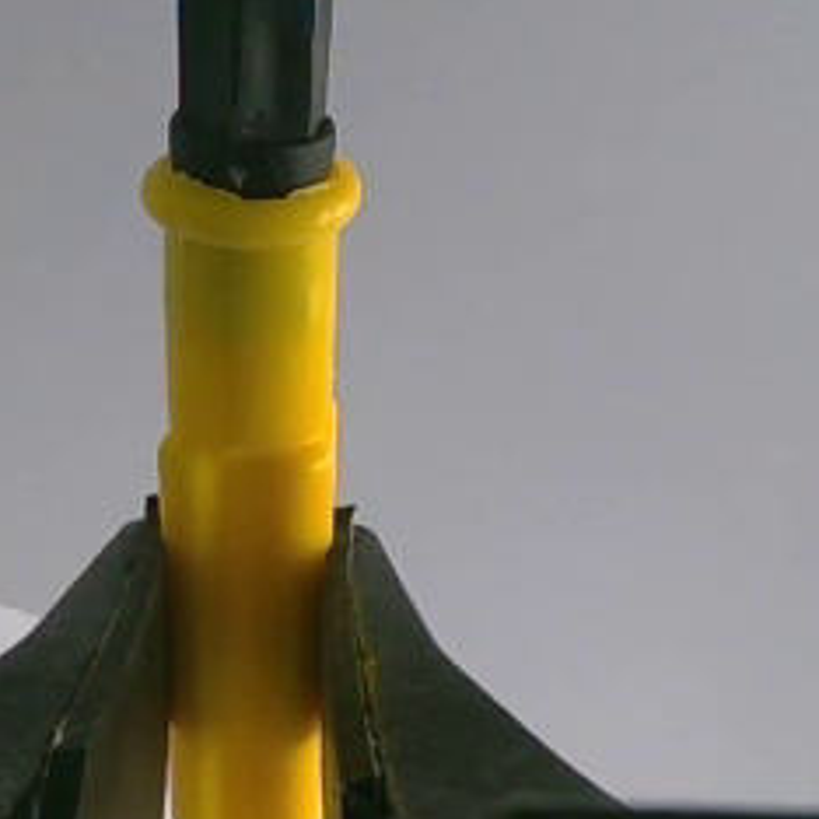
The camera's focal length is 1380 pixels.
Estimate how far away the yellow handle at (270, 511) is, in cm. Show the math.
Real size ≈ 1.6 cm
Opposite edges: (162, 511), (334, 511)
Apparent size = 334 − 162 = 172 px
Distance from the camera = focal length × real size / apparent size = 1380 × 1.6 / 172 = 12.8 cm
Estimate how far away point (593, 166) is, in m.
0.708
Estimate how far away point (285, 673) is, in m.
0.135
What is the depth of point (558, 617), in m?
0.861
